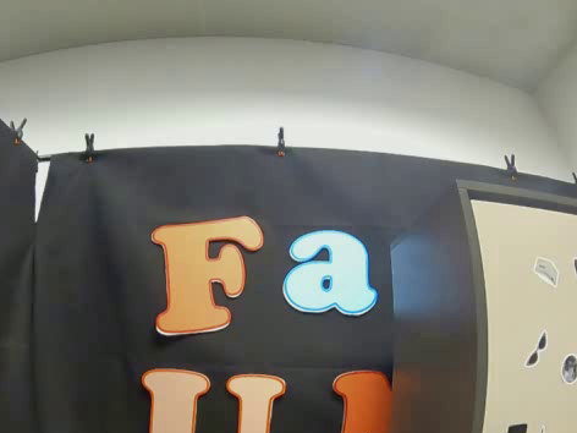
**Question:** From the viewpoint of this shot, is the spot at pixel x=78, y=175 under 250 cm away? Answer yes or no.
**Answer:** Yes

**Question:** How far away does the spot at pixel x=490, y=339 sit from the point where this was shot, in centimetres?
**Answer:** 44.8 cm

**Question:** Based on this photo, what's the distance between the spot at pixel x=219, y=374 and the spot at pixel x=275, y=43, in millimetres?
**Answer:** 1998 mm

